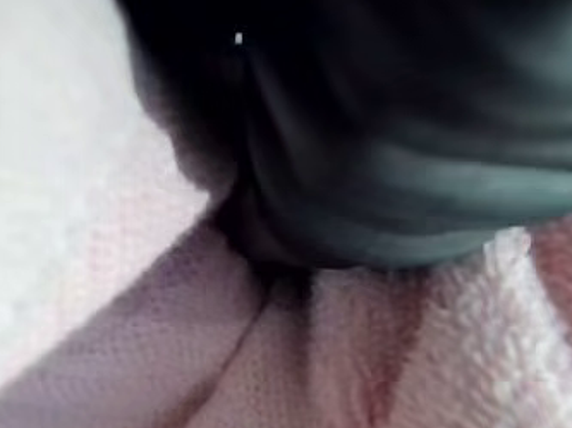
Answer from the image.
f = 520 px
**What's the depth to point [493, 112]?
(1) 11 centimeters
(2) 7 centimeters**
(2) 7 centimeters

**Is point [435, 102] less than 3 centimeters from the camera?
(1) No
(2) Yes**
(1) No

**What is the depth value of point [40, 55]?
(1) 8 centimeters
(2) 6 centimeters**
(1) 8 centimeters

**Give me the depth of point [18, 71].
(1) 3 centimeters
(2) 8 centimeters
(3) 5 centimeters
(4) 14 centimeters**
(2) 8 centimeters

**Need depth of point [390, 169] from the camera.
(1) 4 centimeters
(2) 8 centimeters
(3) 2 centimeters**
(2) 8 centimeters

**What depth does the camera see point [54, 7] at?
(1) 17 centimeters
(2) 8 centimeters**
(2) 8 centimeters

